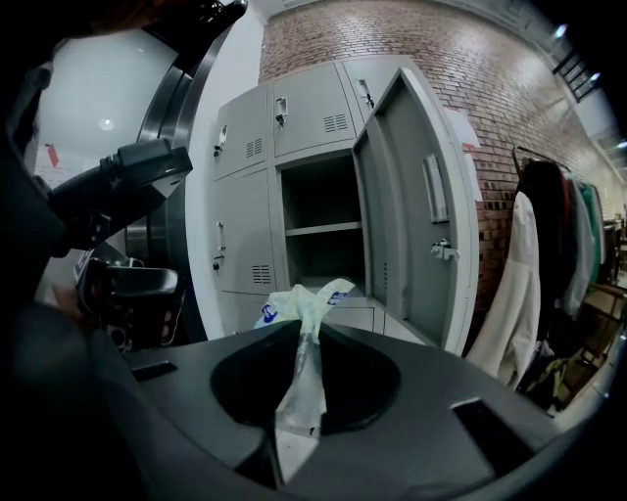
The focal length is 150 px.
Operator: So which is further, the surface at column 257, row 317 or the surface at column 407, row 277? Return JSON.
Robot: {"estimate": "surface at column 257, row 317"}
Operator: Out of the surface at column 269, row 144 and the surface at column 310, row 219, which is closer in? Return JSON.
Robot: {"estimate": "surface at column 269, row 144"}
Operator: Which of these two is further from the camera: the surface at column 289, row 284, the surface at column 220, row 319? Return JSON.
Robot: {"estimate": "surface at column 220, row 319"}
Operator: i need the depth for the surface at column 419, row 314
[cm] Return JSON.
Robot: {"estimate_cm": 20.5}
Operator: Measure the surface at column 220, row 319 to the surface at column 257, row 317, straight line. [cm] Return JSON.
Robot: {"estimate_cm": 22.4}
